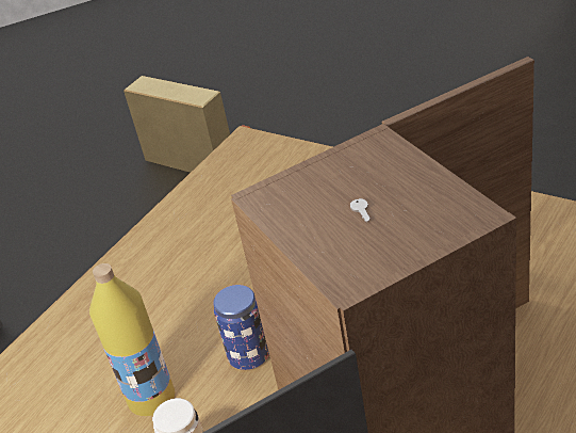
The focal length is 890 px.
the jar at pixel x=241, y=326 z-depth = 154.2 cm
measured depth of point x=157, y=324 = 174.5 cm
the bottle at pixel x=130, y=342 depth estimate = 145.7 cm
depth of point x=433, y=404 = 116.5 cm
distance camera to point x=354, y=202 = 112.4 cm
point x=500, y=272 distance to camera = 109.6 cm
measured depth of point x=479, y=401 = 121.9 cm
